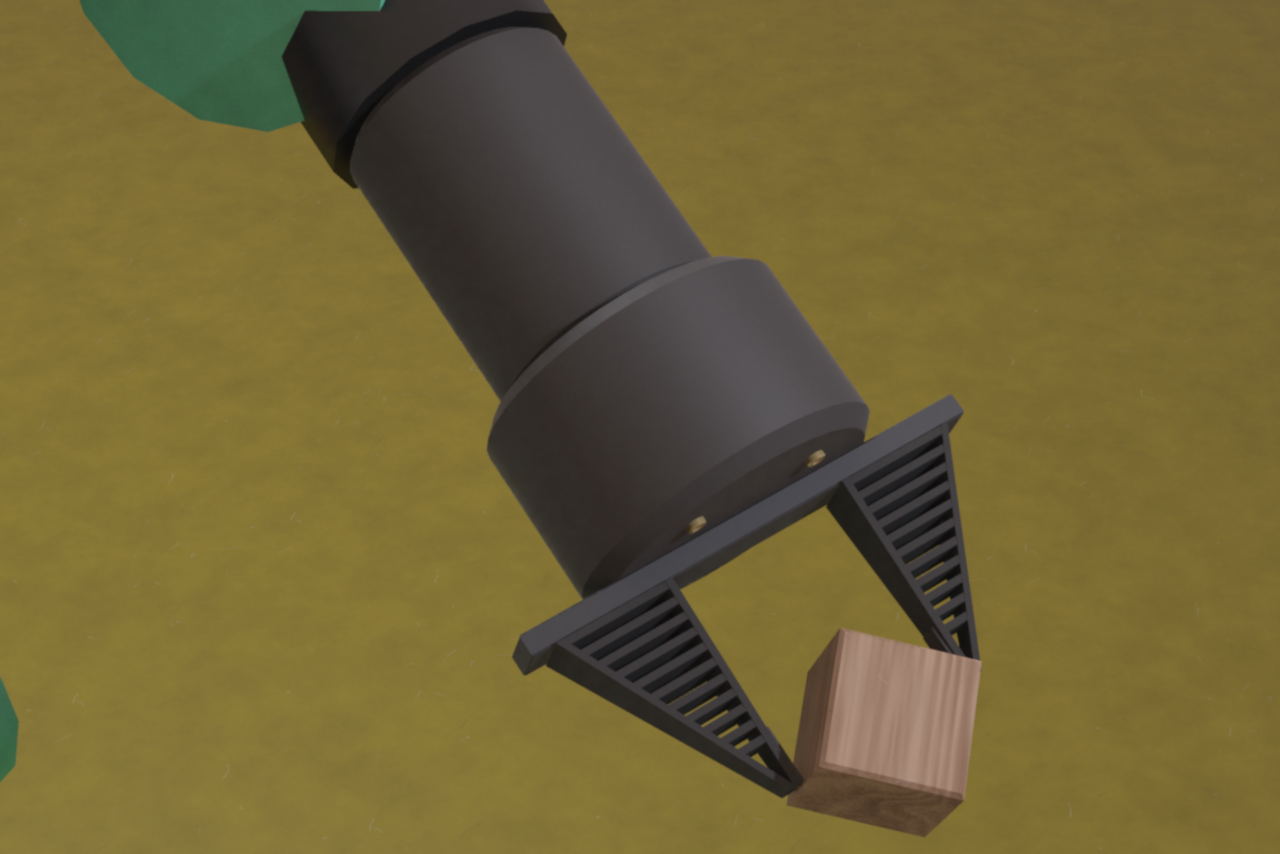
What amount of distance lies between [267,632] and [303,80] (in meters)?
2.02

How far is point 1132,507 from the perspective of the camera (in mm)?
2772

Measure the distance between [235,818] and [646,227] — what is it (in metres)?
1.85

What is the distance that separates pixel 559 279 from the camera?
0.56m

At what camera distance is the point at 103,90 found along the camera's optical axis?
3650mm

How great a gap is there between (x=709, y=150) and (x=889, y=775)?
300.2 centimetres

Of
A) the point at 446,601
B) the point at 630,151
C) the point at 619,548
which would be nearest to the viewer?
the point at 619,548

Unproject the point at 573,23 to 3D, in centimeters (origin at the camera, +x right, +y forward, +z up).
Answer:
(-10.5, 386.6, 64.0)

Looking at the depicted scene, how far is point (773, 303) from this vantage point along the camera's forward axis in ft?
1.86

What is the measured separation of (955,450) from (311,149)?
113.4 cm

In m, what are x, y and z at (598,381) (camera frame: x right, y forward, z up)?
(-0.009, 0.548, 0.010)

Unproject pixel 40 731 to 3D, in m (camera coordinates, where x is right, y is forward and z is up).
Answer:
(-0.598, 2.434, -0.304)

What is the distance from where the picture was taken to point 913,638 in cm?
257.0

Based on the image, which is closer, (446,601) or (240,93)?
(240,93)

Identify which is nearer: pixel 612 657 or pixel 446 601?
pixel 612 657

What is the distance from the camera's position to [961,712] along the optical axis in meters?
0.55

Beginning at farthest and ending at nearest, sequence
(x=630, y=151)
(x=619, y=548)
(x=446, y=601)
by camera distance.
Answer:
(x=446, y=601) → (x=630, y=151) → (x=619, y=548)

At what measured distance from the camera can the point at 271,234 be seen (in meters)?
3.29

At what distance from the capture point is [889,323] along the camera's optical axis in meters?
3.11

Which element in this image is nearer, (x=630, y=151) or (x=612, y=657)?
(x=612, y=657)

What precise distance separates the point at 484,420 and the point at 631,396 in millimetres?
2372

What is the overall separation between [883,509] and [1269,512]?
2.28m

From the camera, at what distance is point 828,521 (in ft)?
9.00
